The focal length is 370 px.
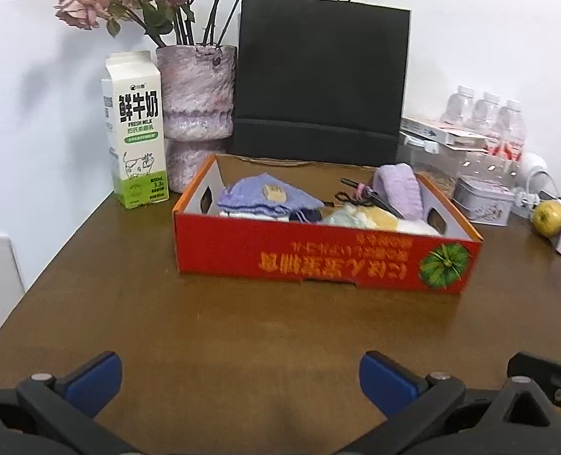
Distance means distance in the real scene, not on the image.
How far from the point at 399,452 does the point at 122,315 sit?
0.307m

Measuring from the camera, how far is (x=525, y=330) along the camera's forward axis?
0.337m

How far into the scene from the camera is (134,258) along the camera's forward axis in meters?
0.406

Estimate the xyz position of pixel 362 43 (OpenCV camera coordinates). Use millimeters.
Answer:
(124, -269, 489)

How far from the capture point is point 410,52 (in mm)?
599

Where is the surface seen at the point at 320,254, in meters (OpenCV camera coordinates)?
(0.040, 0.026, 0.367)

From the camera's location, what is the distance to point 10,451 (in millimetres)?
45

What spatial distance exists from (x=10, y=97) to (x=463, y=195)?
0.888 metres

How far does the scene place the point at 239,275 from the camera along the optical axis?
1.252 ft

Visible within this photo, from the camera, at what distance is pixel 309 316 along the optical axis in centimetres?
34.0

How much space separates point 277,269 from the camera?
0.376m

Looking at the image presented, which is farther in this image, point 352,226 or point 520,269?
point 520,269

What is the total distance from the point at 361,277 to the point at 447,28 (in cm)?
52.0

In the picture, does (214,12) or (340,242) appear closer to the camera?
(340,242)

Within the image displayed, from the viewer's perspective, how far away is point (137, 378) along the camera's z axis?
0.251 meters

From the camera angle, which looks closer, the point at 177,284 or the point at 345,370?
the point at 345,370

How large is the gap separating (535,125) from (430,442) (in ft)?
2.723
